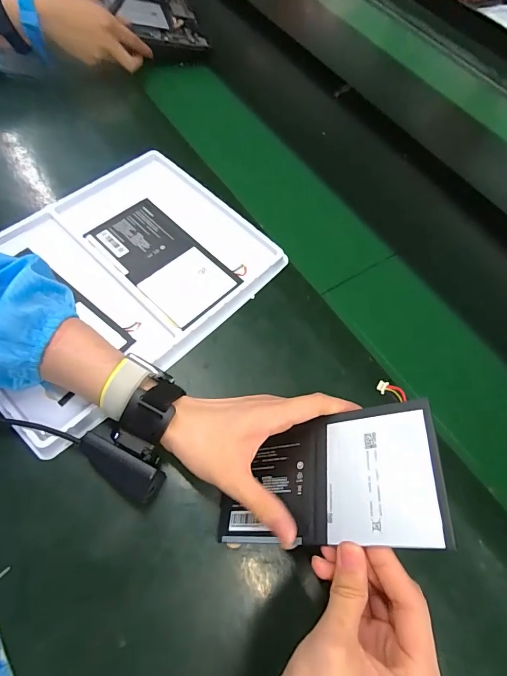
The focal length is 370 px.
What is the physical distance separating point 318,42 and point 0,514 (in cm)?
139.0

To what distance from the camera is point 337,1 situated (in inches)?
38.27

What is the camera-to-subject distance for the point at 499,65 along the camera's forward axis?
0.840 meters

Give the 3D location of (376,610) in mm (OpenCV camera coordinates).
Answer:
(81, 179, 245)

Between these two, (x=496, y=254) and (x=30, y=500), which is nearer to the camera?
(x=30, y=500)

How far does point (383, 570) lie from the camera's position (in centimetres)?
22.3

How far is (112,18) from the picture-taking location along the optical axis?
0.529 m

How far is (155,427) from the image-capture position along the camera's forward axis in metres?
0.287

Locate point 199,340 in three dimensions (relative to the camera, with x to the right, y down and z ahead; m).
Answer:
(-0.056, 0.002, 0.387)

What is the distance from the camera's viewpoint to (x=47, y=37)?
1.742 ft

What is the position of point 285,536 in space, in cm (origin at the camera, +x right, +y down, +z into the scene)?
(2.0, 12.8, 24.0)

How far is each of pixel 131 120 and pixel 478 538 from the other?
67.4 centimetres

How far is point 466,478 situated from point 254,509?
218 millimetres

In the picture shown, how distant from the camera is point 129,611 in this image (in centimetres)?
28.2

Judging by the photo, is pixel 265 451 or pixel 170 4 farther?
pixel 170 4

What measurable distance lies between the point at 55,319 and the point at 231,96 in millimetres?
485

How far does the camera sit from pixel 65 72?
22.05 inches

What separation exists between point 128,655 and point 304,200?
1.681 feet

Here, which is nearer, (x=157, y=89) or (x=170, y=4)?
(x=157, y=89)

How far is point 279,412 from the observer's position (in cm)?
28.2

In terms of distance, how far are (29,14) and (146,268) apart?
1.334 feet

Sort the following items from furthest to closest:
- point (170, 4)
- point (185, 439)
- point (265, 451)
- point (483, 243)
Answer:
point (170, 4) > point (483, 243) > point (265, 451) > point (185, 439)

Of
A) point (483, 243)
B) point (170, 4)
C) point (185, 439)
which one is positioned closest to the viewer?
point (185, 439)
